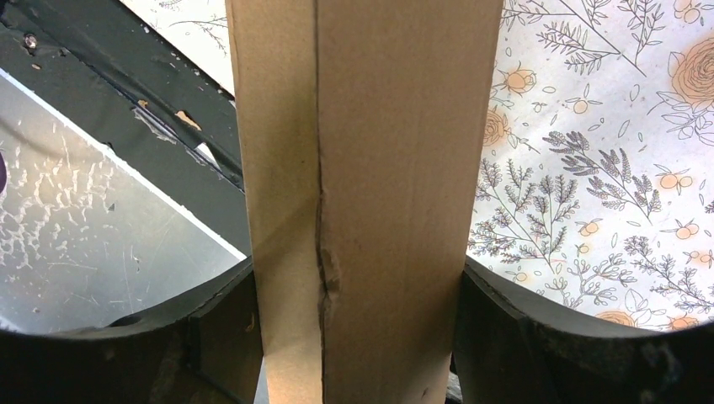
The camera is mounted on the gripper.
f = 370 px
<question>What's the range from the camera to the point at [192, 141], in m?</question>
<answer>Its depth is about 0.319 m.</answer>
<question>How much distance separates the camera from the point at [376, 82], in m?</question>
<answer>I'd estimate 0.086 m.</answer>
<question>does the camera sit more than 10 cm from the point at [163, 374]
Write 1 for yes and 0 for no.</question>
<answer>0</answer>
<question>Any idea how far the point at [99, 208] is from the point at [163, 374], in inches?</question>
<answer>The distance is about 15.2 in.</answer>
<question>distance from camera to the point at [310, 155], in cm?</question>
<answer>Roughly 8.9 cm.</answer>
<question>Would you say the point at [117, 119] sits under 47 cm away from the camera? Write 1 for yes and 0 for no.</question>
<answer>1</answer>
